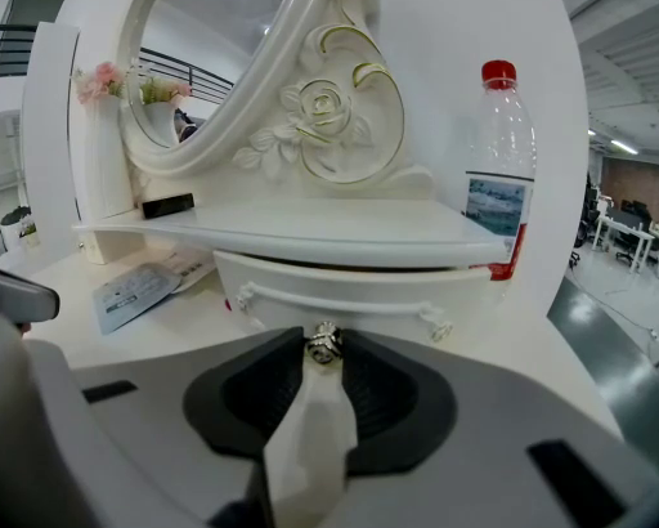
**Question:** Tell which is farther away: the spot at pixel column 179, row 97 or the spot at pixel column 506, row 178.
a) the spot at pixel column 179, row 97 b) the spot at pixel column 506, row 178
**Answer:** a

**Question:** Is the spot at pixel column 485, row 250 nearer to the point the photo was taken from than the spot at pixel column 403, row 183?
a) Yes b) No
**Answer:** a

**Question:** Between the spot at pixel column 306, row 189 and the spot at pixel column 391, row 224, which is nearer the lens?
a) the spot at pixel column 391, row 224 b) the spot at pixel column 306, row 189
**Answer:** a

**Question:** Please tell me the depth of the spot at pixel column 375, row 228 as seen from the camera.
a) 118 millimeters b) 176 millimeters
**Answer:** a

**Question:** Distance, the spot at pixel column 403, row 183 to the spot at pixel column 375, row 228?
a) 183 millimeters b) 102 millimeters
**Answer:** b

